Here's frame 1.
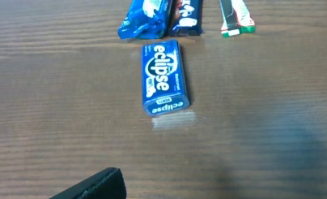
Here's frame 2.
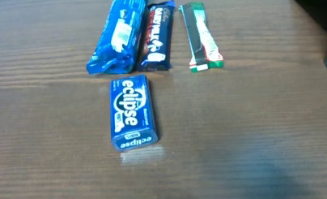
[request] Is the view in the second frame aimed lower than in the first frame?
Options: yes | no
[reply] no
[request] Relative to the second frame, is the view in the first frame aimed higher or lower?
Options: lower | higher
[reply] lower
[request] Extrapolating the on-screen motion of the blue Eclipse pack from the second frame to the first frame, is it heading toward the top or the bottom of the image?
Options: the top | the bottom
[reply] the top
